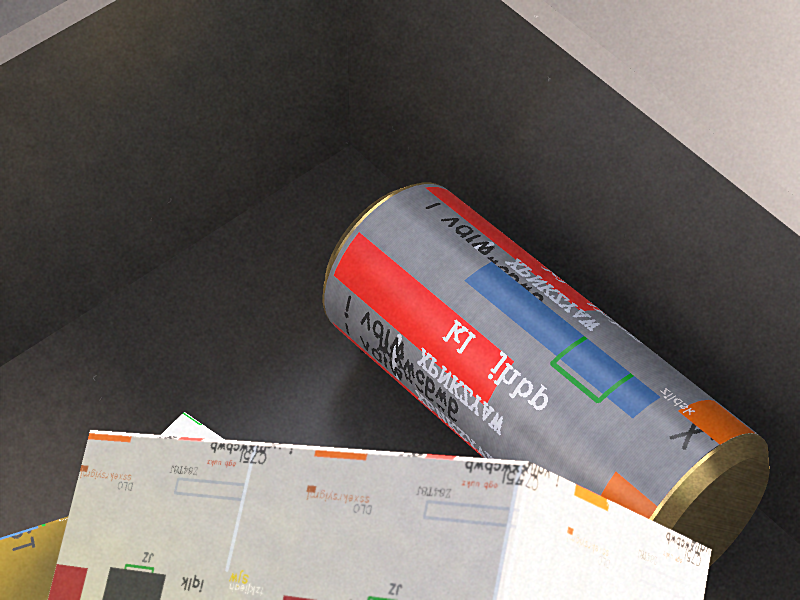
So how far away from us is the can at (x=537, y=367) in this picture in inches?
19.8 inches
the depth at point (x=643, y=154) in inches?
19.5 inches
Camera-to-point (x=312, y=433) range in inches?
22.2 inches
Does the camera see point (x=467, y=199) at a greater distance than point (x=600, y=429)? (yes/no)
yes
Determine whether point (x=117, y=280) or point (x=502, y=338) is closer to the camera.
point (x=502, y=338)
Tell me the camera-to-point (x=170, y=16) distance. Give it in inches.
20.8 inches
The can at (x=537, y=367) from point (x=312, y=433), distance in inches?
3.6 inches
